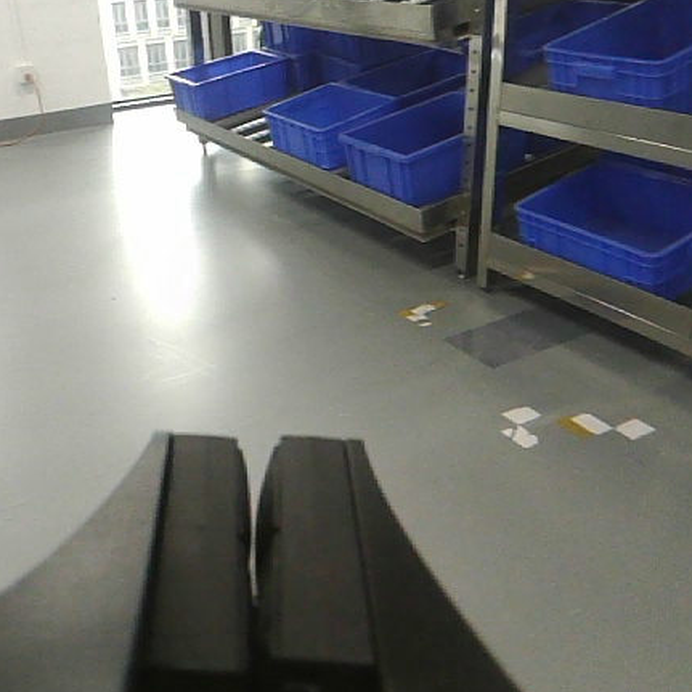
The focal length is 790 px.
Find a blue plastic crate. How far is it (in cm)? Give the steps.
Pixel: (222, 87)
Opposite edges: (176, 101), (288, 67)
Apparent span = sqrt((288 - 176)**2 + (101 - 67)**2) = 117 px
Physical span ~ 48.1 cm
Depth = focal length * physical span / apparent span = 790 * 48.1 / 117 = 324.8 cm
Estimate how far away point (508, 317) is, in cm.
204.5
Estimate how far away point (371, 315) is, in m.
2.105
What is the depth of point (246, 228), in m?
2.722
